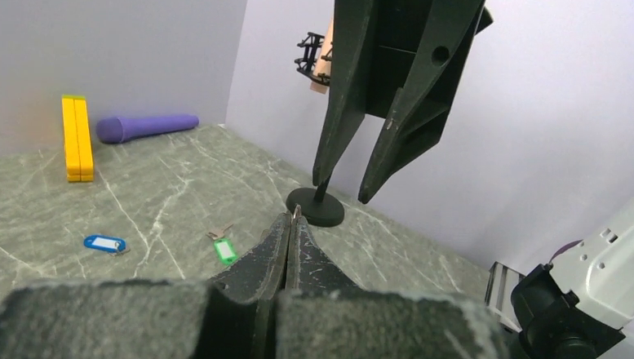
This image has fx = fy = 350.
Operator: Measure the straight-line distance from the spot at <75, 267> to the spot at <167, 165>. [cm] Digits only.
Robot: 28.2
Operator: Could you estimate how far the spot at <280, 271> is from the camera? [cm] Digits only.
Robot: 8.7
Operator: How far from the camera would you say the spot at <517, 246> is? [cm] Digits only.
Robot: 65.1
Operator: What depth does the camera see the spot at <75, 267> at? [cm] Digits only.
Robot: 38.7
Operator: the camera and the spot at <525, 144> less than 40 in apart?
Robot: yes
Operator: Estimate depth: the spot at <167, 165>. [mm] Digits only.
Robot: 640
